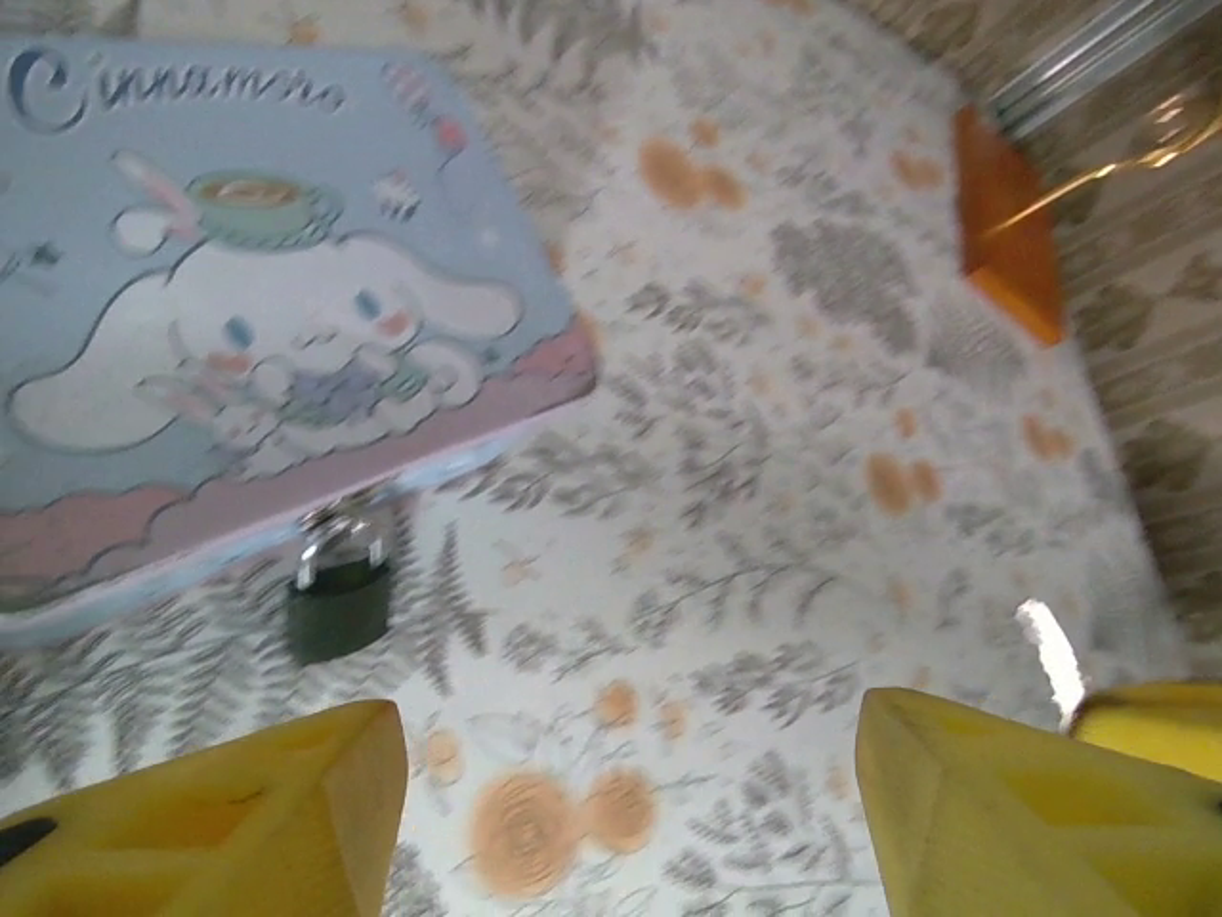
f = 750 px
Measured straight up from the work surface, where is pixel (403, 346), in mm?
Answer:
It's 75 mm up.
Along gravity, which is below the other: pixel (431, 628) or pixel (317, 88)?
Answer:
It's pixel (431, 628).
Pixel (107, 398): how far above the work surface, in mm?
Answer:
It's 75 mm up.
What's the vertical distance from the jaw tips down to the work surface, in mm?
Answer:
The tips are 171 mm up.
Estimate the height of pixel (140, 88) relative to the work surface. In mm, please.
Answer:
It's 76 mm up.
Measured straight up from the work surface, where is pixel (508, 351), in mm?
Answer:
It's 75 mm up.
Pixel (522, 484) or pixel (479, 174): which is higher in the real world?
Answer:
Pixel (479, 174) is higher.
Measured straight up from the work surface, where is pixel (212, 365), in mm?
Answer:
It's 75 mm up.
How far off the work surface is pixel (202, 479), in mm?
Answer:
Its height is 75 mm.
